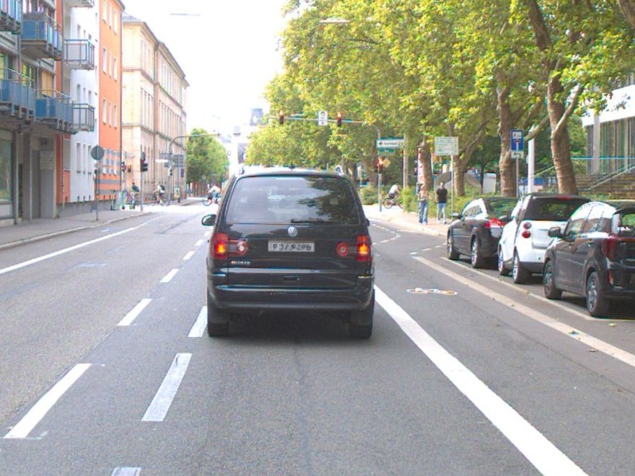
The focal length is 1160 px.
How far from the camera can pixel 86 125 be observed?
170 feet

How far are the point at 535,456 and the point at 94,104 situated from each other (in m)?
56.5

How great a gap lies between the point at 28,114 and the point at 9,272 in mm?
16641

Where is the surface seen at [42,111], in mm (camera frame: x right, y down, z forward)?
(-10260, -4488, 42962)

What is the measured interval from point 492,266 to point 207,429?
1768cm

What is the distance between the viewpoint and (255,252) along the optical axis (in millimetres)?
11303

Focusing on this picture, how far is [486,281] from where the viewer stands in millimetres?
20654

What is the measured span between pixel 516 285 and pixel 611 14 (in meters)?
14.1

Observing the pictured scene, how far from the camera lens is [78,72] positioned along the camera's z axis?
55.9 metres

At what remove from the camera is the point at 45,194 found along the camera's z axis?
50.6 metres

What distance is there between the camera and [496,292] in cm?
1853

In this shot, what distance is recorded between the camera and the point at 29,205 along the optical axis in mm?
45452

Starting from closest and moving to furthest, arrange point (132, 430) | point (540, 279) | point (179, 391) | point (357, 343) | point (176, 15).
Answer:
point (132, 430)
point (179, 391)
point (357, 343)
point (540, 279)
point (176, 15)

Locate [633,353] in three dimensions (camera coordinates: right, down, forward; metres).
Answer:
(3.15, 1.10, 11.74)

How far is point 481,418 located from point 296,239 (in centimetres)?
371

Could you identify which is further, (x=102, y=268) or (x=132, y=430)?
(x=102, y=268)

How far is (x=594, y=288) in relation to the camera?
50.9 ft

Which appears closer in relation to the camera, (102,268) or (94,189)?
(102,268)

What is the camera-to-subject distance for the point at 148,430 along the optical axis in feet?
24.2

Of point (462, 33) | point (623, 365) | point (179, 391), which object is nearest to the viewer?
point (179, 391)

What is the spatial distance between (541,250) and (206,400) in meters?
12.6

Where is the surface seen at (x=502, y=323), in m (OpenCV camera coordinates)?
(2.22, 0.98, 14.09)

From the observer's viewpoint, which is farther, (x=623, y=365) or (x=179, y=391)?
(x=623, y=365)
